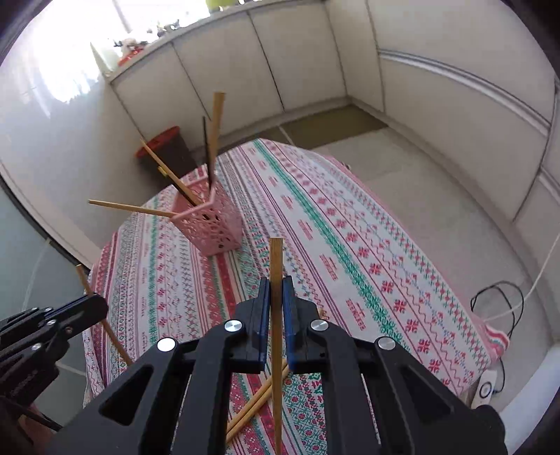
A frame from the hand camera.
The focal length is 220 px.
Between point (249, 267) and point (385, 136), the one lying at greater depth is point (385, 136).
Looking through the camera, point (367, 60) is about 67.8 centimeters away.
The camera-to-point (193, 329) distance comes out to 26.5 centimeters.
